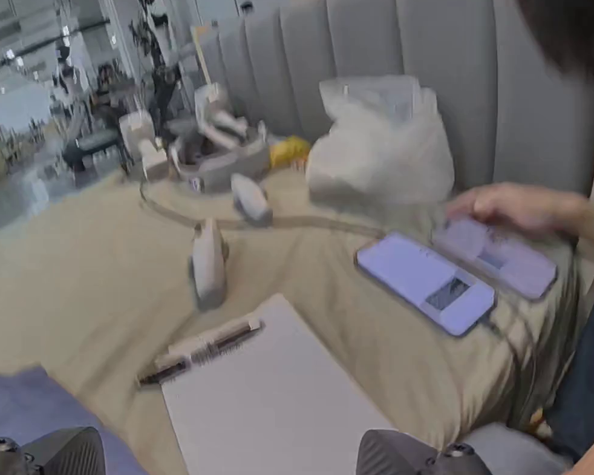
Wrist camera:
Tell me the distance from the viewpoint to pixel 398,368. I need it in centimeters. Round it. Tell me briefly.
The z-distance from the camera to pixel 398,368 is 27 cm.

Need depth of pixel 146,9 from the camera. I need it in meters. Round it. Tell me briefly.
Pixel 146,9 sits 2.14 m from the camera.

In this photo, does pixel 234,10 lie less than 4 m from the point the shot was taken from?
Yes.

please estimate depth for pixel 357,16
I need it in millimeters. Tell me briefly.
Seen from the camera, pixel 357,16 lies at a depth of 525 mm.

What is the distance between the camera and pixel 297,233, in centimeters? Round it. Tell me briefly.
The camera sees pixel 297,233 at a depth of 49 cm.

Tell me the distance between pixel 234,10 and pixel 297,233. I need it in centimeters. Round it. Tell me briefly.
A straight line from pixel 234,10 to pixel 297,233 would be 256 cm long.

